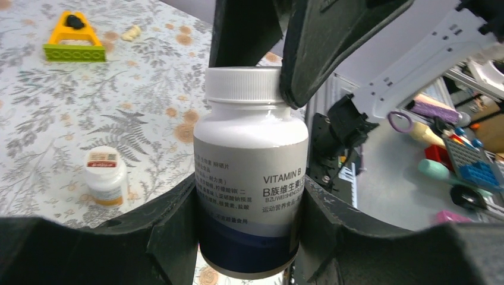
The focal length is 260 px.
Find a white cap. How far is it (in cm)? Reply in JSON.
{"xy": [235, 84], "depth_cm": 9.0}
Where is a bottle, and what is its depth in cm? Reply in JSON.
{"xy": [251, 139], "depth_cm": 9.1}
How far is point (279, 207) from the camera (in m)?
0.10
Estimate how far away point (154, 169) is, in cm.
42.9
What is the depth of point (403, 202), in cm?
59.0
